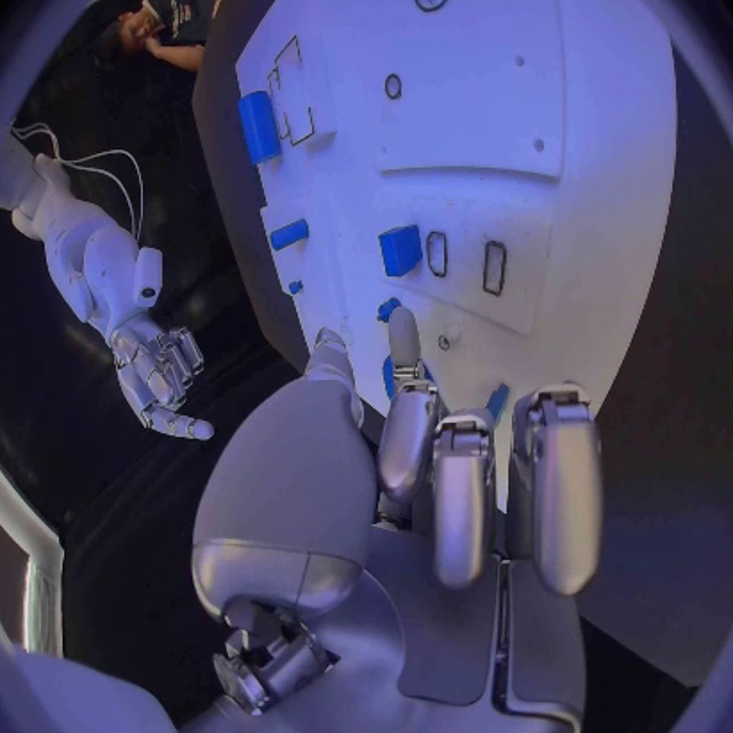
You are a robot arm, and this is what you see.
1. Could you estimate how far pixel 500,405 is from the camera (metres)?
0.143 m
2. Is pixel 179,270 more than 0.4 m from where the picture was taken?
yep
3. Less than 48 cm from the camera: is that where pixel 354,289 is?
yep
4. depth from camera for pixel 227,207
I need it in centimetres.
44.3 cm
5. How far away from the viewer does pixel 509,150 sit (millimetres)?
84 mm
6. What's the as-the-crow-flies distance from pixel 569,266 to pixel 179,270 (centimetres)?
120.1 cm
